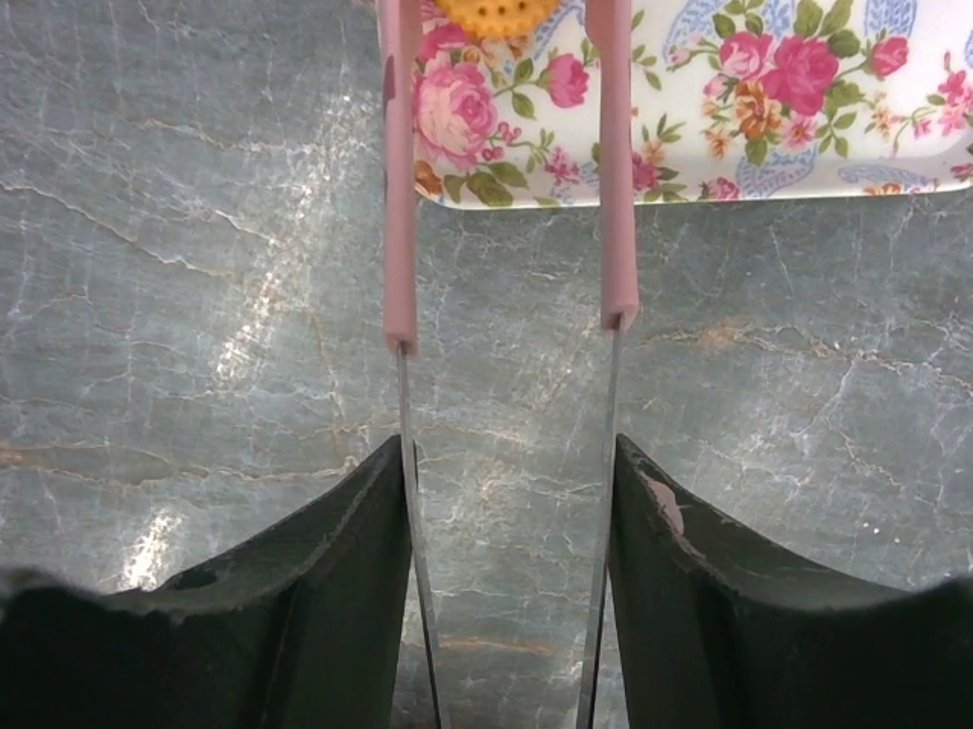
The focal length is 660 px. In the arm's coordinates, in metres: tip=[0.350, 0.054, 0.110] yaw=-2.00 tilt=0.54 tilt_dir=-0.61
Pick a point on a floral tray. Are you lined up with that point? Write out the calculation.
Floral tray: at (808, 97)
Spot straight below the gripper: (480, 323)
Gap right in the image ≈ 0.112 m
Gap up in the image ≈ 0.078 m
Image right, in the arm's axes = (cos(yaw), sin(yaw)) = (cos(-2.00), sin(-2.00)) = (-0.416, -0.909)
Image up, in the arm's axes = (-sin(yaw), cos(yaw)) = (0.909, -0.416)
Move = gap right × image right + gap up × image up = 0.112 × (-0.416, -0.909) + 0.078 × (0.909, -0.416) = (0.024, -0.134) m
Target = tip + move = (0.350, 0.054) + (0.024, -0.134) = (0.374, -0.080) m
Distance to move = √(0.024² + (-0.134)²) = 0.136 m
Lined up (within 0.02 m)? 0.136 ≥ 0.02, so no
